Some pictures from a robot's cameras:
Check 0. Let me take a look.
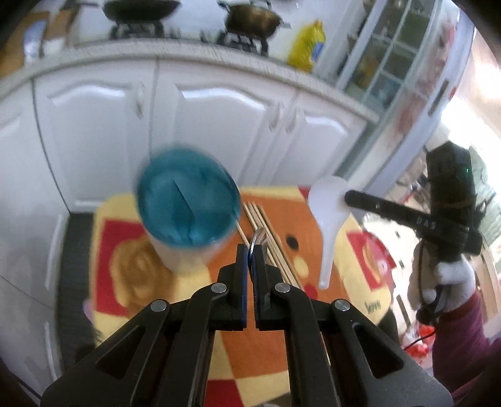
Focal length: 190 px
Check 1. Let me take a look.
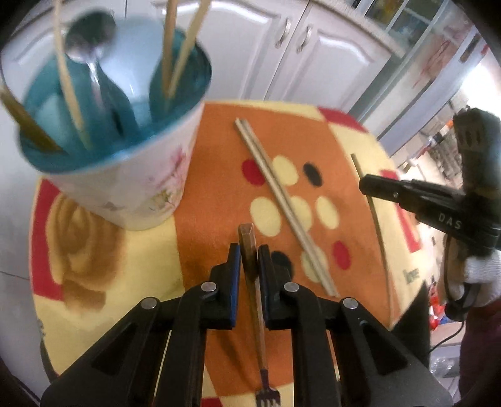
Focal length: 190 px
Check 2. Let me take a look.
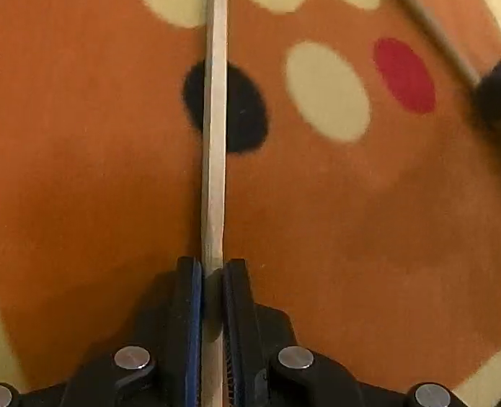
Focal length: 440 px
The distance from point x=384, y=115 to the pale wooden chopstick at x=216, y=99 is 0.067 m.
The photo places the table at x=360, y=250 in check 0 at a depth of 0.414 m.
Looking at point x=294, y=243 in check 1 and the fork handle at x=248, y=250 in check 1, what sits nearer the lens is the fork handle at x=248, y=250 in check 1.
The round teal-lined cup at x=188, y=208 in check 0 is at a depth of 0.249 m.
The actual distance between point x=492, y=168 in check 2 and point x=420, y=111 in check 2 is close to 0.044 m.
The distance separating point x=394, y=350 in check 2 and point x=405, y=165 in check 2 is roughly 0.068 m.
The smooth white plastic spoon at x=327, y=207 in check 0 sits 0.193 m from the camera.
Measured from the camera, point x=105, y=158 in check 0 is 0.527 m away.
